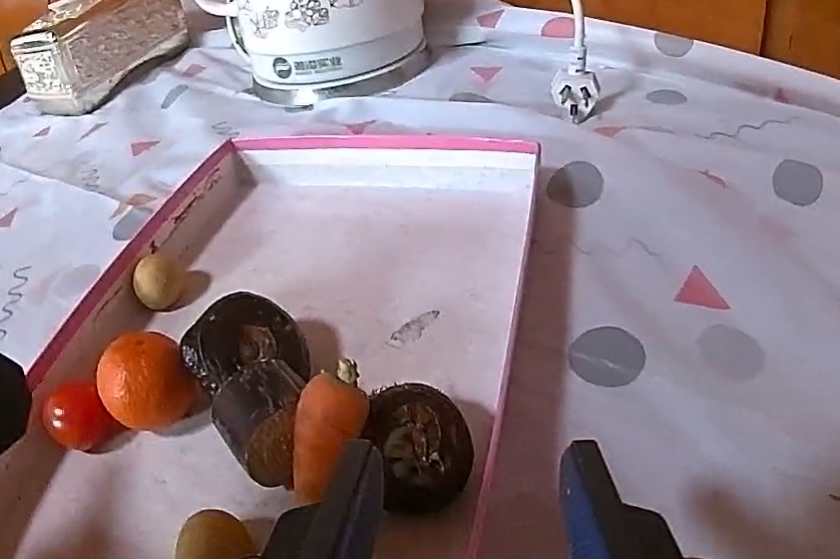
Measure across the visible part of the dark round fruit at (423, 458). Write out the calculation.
Actual span ≈ 4.2 cm
Opposite edges: (399, 384), (440, 510)
Span in the image = √((440 - 399)² + (510 - 384)²) = 133 px
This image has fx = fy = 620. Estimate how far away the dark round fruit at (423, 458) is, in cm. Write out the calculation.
Distance = focal length × actual span / span in the image = 620 × 4.2 / 133 = 19.6 cm
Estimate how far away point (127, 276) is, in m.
0.260
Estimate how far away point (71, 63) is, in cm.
46.6
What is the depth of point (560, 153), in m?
0.329
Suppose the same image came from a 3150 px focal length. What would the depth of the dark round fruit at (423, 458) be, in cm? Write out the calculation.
Distance = focal length × actual span / span in the image = 3150 × 4.2 / 133 = 99.5 cm
